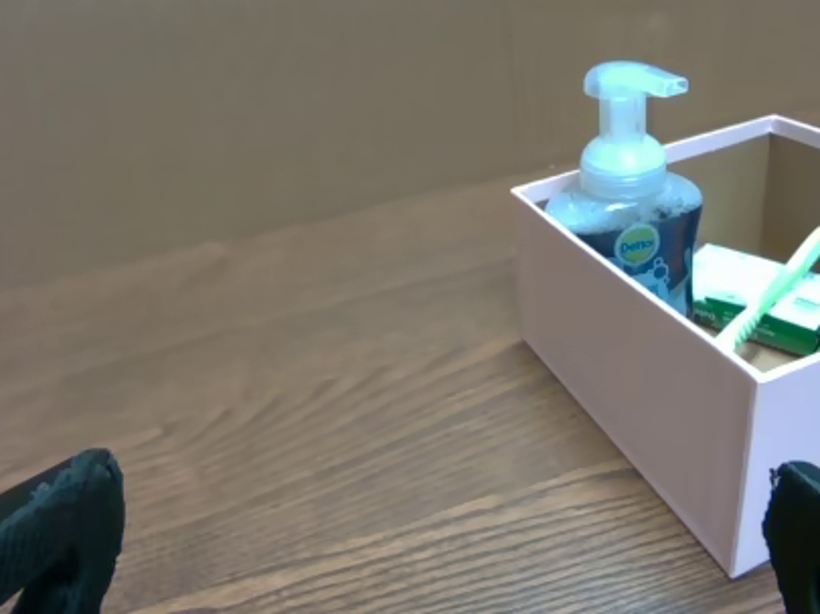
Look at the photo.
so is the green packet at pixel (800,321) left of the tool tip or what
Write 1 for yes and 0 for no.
0
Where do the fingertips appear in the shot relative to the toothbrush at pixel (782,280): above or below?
below
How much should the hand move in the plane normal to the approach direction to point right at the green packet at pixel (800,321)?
right by 19.0 cm, down by 11.7 cm
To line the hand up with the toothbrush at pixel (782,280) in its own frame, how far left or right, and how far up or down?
right by 18.7 cm, down by 10.5 cm
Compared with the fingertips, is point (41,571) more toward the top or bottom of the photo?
bottom
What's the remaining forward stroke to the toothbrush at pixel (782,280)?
about 25.4 cm
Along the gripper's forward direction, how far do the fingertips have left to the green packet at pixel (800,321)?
about 23.1 cm
